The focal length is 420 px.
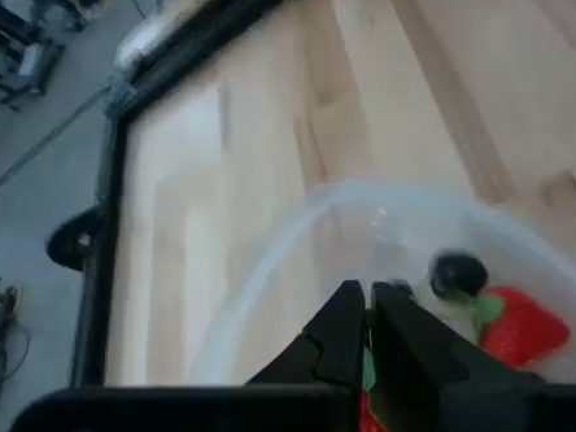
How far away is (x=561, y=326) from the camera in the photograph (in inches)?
5.68

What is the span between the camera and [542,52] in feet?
0.708

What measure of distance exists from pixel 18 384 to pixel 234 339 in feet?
7.844

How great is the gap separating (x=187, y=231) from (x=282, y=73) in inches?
6.06

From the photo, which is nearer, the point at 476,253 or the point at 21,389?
the point at 476,253

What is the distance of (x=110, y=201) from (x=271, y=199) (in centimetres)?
20.8

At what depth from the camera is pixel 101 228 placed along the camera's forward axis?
41.5cm

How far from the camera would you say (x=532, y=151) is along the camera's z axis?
0.199 m

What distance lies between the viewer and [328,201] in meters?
0.270

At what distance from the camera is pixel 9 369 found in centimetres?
227.1

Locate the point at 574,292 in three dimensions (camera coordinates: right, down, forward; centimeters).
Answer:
(12.0, 3.2, 16.5)

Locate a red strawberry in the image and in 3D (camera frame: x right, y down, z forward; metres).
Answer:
[520,328], at (0.085, 0.041, 0.145)

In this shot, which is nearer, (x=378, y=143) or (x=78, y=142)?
(x=378, y=143)

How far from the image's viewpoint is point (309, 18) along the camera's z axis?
1.197 ft

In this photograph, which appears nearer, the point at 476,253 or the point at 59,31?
the point at 476,253

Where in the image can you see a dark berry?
(457,270)

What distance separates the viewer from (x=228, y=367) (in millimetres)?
268

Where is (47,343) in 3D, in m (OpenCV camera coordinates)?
(-1.169, 0.623, 2.141)

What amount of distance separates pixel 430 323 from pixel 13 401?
259.0cm
